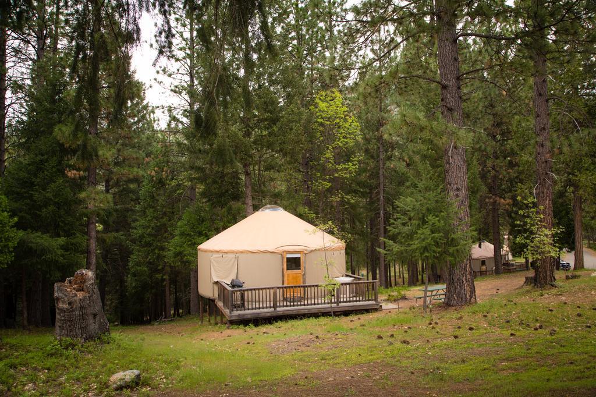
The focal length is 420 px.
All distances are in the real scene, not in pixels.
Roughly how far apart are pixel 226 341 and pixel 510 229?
2161cm

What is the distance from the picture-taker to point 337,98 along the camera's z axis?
17.0m

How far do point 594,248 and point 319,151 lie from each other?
129ft

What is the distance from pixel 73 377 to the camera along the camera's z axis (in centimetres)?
540

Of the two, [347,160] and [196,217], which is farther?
[347,160]

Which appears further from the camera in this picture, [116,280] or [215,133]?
[116,280]

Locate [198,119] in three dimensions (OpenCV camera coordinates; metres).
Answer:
(-0.98, -0.78, 4.19)

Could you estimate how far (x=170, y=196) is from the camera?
20.0 m

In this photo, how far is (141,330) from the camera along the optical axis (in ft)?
48.6

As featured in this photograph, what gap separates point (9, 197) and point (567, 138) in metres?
15.9

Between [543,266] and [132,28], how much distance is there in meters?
10.8

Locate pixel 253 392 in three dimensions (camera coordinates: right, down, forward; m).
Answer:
(-0.51, 2.22, 4.86)

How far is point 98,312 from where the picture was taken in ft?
22.7

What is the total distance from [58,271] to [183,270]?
8.57m

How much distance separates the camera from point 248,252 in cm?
1309

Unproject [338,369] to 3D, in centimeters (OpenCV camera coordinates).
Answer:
(54, 227, 563)

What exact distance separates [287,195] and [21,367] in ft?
39.8

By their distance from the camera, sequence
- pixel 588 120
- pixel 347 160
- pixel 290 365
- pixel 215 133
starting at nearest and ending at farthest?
pixel 215 133, pixel 290 365, pixel 588 120, pixel 347 160

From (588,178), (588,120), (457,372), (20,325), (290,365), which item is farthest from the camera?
(20,325)

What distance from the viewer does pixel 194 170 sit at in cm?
1595

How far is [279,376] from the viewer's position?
5477 mm

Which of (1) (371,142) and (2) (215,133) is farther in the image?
(1) (371,142)

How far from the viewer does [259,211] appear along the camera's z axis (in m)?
14.8
